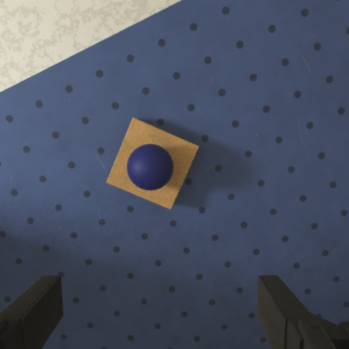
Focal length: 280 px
Is the ball on the left or right of the gripper as seen in the photo? Return JSON.
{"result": "left"}
Along the gripper frame's vertical axis, how far is the ball from where the gripper points? (Unit: centimeters) No need to be exact. Return JSON. Count down as positive.
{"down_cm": -4}
What is the forward (approach-axis) distance from the jaw tips to the ball? (Unit: centimeters) No need to be exact. Return JSON.
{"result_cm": 23}
